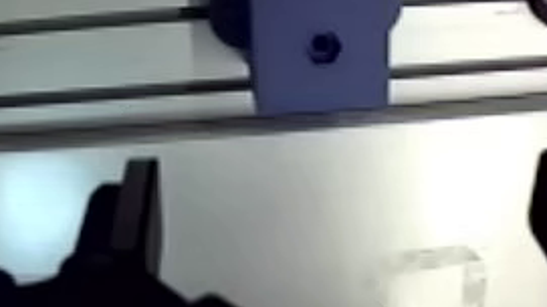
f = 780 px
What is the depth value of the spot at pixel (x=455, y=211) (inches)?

21.7 in

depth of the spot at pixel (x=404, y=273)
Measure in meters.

0.576 m

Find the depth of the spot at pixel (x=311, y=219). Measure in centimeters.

54.2 cm

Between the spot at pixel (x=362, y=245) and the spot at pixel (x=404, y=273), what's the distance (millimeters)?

46 mm

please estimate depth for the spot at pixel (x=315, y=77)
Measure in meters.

0.419 m

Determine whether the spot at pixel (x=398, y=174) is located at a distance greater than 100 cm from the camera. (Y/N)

N

